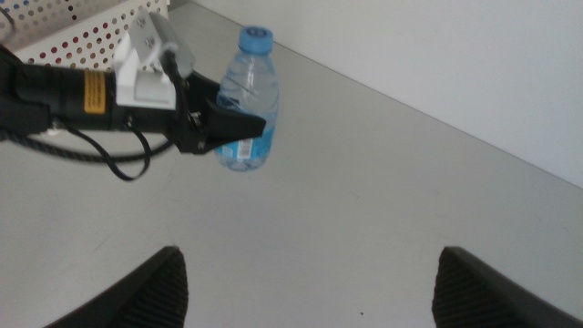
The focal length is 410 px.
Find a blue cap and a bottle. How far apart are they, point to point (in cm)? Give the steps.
Blue cap: pixel (256, 37), depth ~ 38.5 cm
Bottle: pixel (248, 95), depth ~ 40.8 cm
Difference across the image ~ 5.1 cm
Depth difference = 40.8 - 38.5 = 2.3 cm
Straight-line distance = sqrt(difference across the image**2 + depth difference**2) = sqrt(5.1**2 + 2.3**2) = 5.6 cm
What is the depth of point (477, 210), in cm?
53.4
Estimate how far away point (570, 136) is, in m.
0.532
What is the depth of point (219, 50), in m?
0.760
